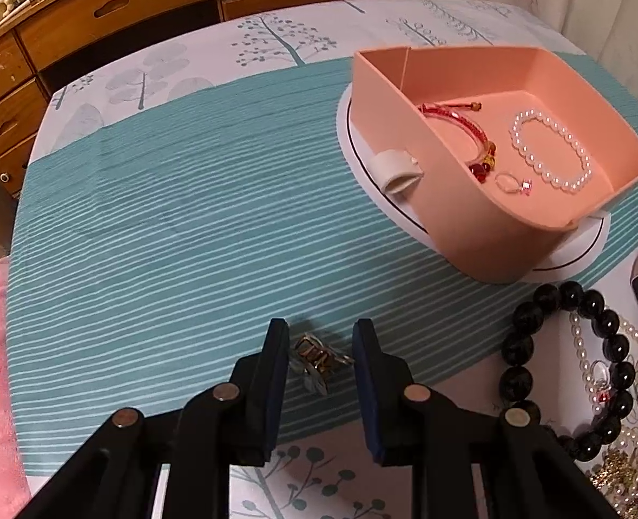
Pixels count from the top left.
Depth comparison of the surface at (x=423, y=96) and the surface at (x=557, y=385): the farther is the surface at (x=423, y=96).
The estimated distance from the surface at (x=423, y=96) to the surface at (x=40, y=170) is 288 millimetres.
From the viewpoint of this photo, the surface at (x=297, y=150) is 181 millimetres away.
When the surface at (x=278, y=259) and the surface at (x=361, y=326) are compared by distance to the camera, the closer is the surface at (x=361, y=326).
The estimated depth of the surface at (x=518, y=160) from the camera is 177 millimetres.
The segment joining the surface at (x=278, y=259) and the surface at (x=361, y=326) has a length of 55 millimetres.
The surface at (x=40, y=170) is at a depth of 185 millimetres.
